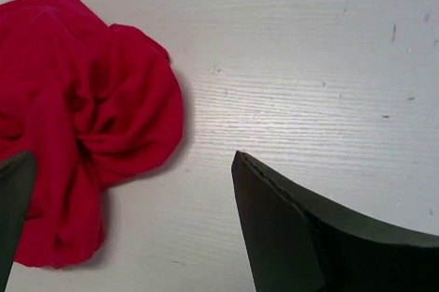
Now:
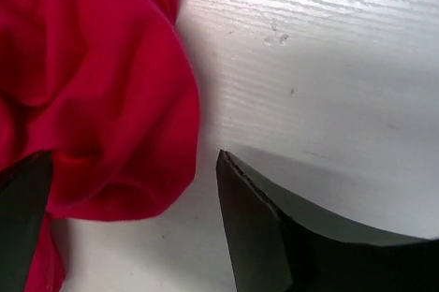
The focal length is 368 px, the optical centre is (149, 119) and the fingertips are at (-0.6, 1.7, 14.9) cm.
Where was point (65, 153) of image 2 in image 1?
[116, 120]
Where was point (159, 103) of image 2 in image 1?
[162, 93]
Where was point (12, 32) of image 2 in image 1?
[98, 62]
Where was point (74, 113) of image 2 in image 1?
[122, 98]
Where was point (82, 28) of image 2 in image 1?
[127, 63]
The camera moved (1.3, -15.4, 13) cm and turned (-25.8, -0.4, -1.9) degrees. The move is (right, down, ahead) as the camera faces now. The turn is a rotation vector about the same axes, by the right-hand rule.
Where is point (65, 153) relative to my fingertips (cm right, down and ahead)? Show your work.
In image 1: (116, 120)
Lens distortion: small
With the camera's turn undone = (116, 120) rotated by (25.8, 0.4, 1.9) degrees = (118, -59)
Disparity in y = -59 - 153 = -212 px
Pixels from centre = -59 - 119 = -178 px
Depth = (focal length * move down - pixels from centre * move ahead) / disparity = (368 * (-15.4) - (-178) * 13) / (-212) = (-5667.2 - (-2314)) / (-212) = -3353.2 / (-212) = 15.8 cm
Right of the camera = (x - centre x) * depth / focal length = (65 - 149) * 15.8 / 368 = -3.6 cm
Down from the camera = (y - centre y) * depth / focal length = (153 - 119) * 15.8 / 368 = 1.5 cm
From the fingertips = (right, down, depth) - fingertips = (-3.6, 1.5, 15.8) - (-0.6, 1.7, 14.9) = (-3.0, -0.2, 0.9) cm
Between the fingers? maybe
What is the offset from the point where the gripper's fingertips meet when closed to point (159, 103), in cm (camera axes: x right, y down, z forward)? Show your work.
In image 1: (162, 93)
Lens distortion: small
With the camera's turn undone = (162, 93) rotated by (25.8, 0.4, 1.9) degrees = (171, -92)
Disparity in y = -92 - 103 = -195 px
Pixels from centre = -92 - 119 = -211 px
Depth = (focal length * move down - pixels from centre * move ahead) / disparity = (368 * (-15.4) - (-211) * 13) / (-195) = (-5667.2 - (-2743)) / (-195) = -2924.2 / (-195) = 15.0 cm
Right of the camera = (x - centre x) * depth / focal length = (159 - 149) * 15.0 / 368 = 0.4 cm
Down from the camera = (y - centre y) * depth / focal length = (103 - 119) * 15.0 / 368 = -0.7 cm
From the fingertips = (right, down, depth) - fingertips = (0.4, -0.7, 15.0) - (-0.6, 1.7, 14.9) = (1.0, -2.4, 0.1) cm
Between the fingers? no
